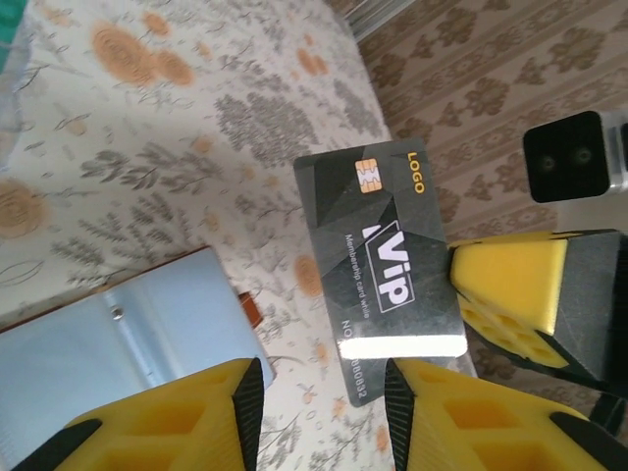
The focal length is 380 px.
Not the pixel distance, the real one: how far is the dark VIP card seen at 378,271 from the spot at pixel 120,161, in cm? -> approx 18.4 cm
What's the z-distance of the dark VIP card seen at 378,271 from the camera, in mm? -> It's 132 mm away.
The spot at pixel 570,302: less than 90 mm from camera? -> No.
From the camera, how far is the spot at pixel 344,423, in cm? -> About 31.3 cm.
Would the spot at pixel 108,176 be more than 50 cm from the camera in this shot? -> No.
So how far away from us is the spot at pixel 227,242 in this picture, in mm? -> About 280 mm.
